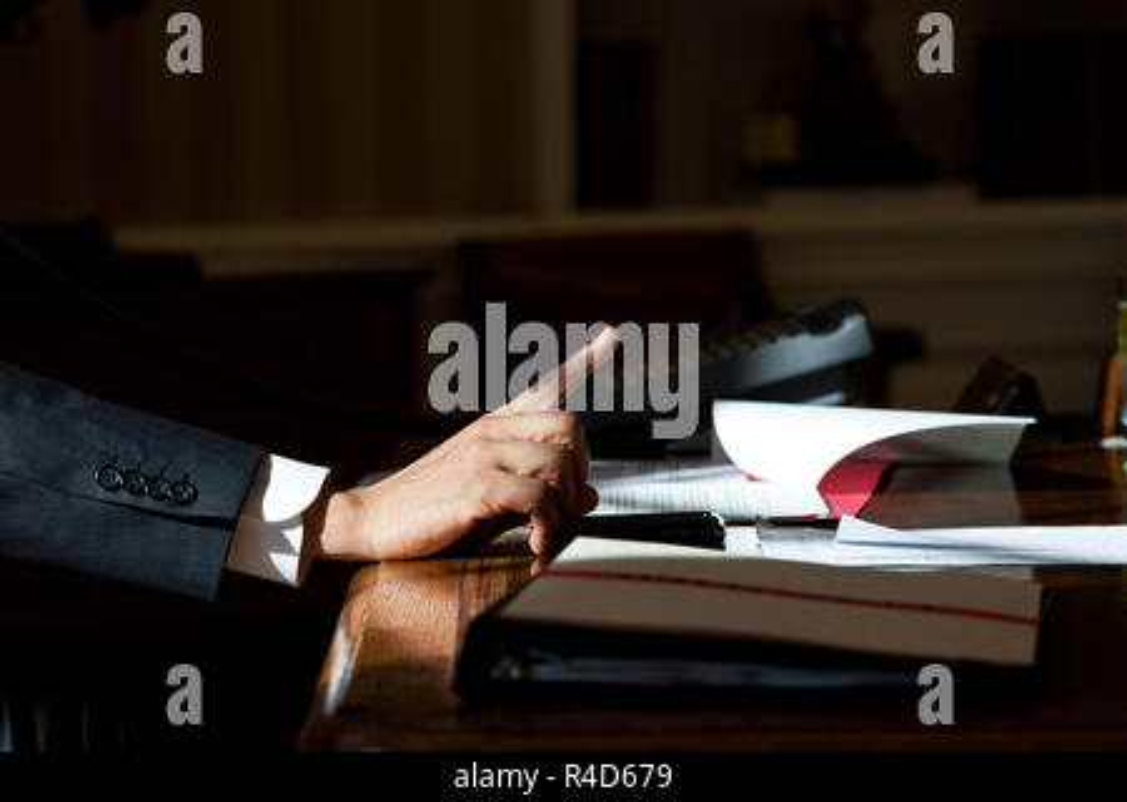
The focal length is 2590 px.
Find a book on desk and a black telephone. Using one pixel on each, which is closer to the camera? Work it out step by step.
Book on desk: pixel (742, 625), depth ≈ 118.3 cm
Black telephone: pixel (760, 372), depth ≈ 179.8 cm
Depths: 118.3 < 179.8
Answer: book on desk
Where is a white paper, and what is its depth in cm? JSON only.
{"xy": [852, 437], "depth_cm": 158.2}
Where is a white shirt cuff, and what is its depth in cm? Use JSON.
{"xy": [276, 522], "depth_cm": 146.7}
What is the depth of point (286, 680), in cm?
183.4
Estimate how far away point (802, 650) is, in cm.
116.9
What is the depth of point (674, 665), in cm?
117.3
